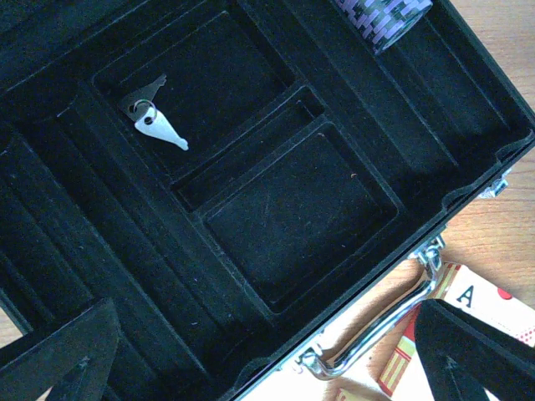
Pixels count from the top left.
- For someone facing the camera, would it be right to tell them the silver handle @ x=383, y=323 is on their right compared to the white tag @ x=156, y=127? Format: JSON
- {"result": "no"}
- Printing this photo line by line beginning at the top, would the white tag @ x=156, y=127 start printing earlier than the silver handle @ x=383, y=323? Format: JSON
- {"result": "yes"}
- Mirror the photo across its vertical centre line. From the silver handle @ x=383, y=323, which way is the white tag @ x=156, y=127 now, left or right? Format: JSON
- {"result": "right"}
